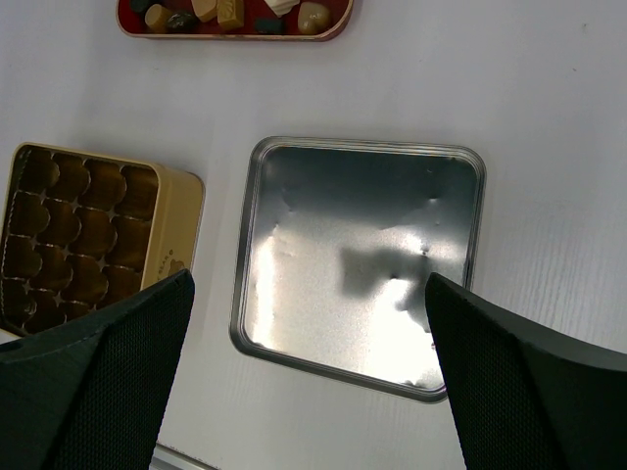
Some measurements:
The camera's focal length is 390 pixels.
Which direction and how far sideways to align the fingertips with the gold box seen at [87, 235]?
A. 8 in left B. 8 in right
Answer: A.
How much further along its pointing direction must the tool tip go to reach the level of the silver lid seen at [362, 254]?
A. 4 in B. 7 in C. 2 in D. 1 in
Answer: A.
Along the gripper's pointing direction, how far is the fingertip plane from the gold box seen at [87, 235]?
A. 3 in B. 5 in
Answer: B.
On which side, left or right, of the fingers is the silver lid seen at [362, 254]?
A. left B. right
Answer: B.
